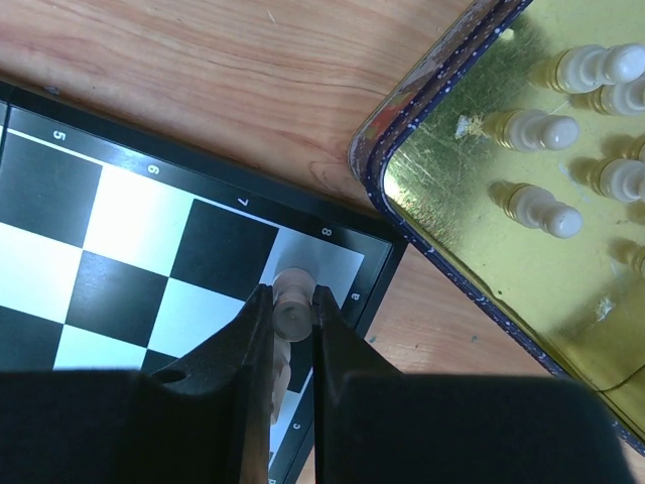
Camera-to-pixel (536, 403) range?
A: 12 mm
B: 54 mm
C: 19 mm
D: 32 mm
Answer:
D: 32 mm
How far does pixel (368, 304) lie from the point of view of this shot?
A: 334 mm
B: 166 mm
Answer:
B: 166 mm
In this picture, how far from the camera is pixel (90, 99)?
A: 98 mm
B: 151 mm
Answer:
B: 151 mm
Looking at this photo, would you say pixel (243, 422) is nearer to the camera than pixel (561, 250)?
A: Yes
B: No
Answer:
A: Yes
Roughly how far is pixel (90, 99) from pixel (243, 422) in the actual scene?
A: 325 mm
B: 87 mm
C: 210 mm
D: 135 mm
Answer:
D: 135 mm
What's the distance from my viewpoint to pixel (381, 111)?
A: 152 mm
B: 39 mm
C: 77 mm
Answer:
A: 152 mm
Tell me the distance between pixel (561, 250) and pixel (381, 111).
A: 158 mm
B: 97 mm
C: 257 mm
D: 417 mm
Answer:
B: 97 mm
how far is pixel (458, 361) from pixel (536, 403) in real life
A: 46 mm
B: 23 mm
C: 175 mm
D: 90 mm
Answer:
C: 175 mm
